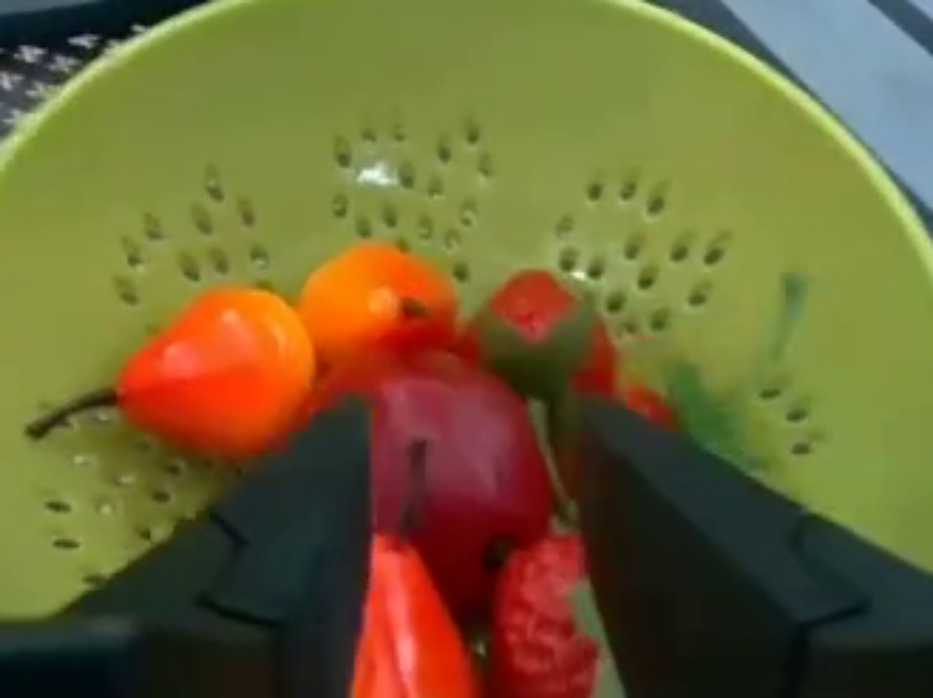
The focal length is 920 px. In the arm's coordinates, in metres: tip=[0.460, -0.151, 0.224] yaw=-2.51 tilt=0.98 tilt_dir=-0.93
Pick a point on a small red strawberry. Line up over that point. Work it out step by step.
Small red strawberry: pixel (554, 696)
Spot straight below the gripper: (470, 534)
Gap right in the image ≈ 0.011 m
Gap up in the image ≈ -0.023 m
Image right, in the arm's axes = (cos(yaw), sin(yaw)) = (cos(-2.51), sin(-2.51)) = (-0.807, -0.590)
Image up, in the arm's axes = (-sin(yaw), cos(yaw)) = (0.590, -0.807)
Move = gap right · image right + gap up · image up = 0.011 · (-0.807, -0.590) + (-0.023) · (0.590, -0.807) = (-0.022, 0.012) m
Goal = tip + move = (0.460, -0.151) + (-0.022, 0.012) = (0.438, -0.139) m
Length of the move = √((-0.022)² + 0.012²) = 0.025 m
Lined up before the move (within 0.02 m)? 0.025 ≥ 0.02, so no
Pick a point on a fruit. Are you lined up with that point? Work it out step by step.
Fruit: pixel (214, 384)
Spot straight below the gripper: (470, 534)
Gap right in the image ≈ -0.042 m
Gap up in the image ≈ 0.029 m
Image right, in the arm's axes = (cos(yaw), sin(yaw)) = (cos(-2.51), sin(-2.51)) = (-0.807, -0.590)
Image up, in the arm's axes = (-sin(yaw), cos(yaw)) = (0.590, -0.807)
Move = gap right · image right + gap up · image up = -0.042 · (-0.807, -0.590) + 0.029 · (0.590, -0.807) = (0.051, 0.001) m
Goal = tip + move = (0.460, -0.151) + (0.051, 0.001) = (0.511, -0.150) m
Length of the move = √(0.051² + 0.001²) = 0.051 m
Lined up (within 0.02 m)? 0.051 ≥ 0.02, so no
